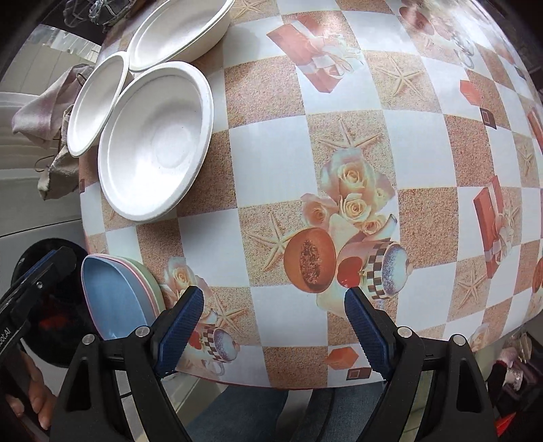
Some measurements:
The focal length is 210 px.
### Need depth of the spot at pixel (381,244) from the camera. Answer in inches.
Roughly 6.0 in.

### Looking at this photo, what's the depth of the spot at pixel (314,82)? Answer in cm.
Maybe 13.8 cm.

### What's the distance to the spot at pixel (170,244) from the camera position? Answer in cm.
Its depth is about 19.0 cm.

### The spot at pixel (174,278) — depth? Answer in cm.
Maybe 19.7 cm.

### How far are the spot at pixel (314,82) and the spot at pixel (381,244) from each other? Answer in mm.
Around 144 mm.

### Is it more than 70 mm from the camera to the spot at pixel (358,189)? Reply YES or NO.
YES

